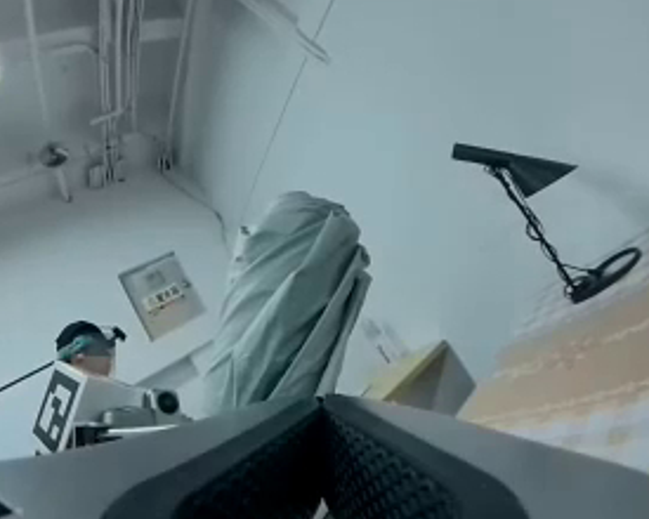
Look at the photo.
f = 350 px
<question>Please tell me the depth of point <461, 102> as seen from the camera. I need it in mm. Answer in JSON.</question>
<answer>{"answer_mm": 1082}</answer>
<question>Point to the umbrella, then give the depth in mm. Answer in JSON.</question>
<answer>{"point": [293, 293], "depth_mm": 176}</answer>
